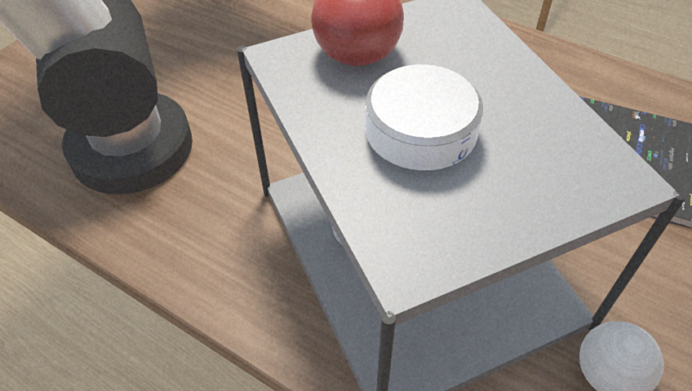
**Question:** Tell me if the ball at pixel 621,358 is nearer to the camera than 200 mm.
**Answer:** no

**Question:** I need to know if the can at pixel 423,117 is closer than 200 mm to the camera.
**Answer:** no

**Question:** What's the distance from my viewpoint to point 559,25? No need to be exact.
**Answer:** 2275 mm

**Question:** Can you tell how much farther the camera is from point 282,28 than from point 547,87? No need to be exact.
**Answer:** 390 mm

**Question:** which one is more distant point 269,211 or point 657,349
**Answer:** point 269,211

**Question:** Find the depth of point 47,125. No need to be exact.
**Answer:** 769 mm

